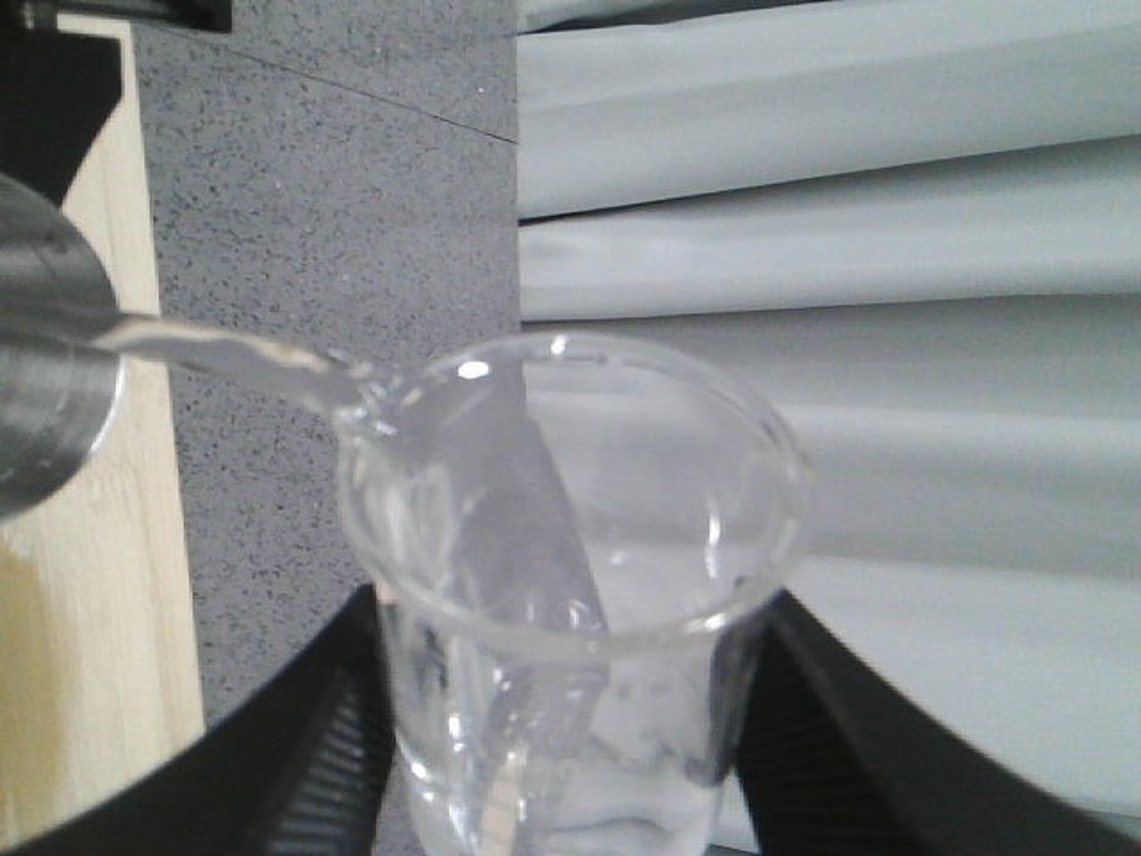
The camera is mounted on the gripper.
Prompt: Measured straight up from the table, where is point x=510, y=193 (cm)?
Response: 0.0

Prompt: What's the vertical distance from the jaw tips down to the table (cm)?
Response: 23.0

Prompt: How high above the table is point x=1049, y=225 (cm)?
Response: 32.1

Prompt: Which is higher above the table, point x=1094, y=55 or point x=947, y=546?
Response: point x=1094, y=55

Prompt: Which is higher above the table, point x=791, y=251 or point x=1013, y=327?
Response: point x=1013, y=327

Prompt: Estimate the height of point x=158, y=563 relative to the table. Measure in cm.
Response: 1.7

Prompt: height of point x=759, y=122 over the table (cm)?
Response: 16.3

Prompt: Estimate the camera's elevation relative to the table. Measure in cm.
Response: 27.3

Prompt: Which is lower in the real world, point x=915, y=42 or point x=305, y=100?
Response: point x=305, y=100

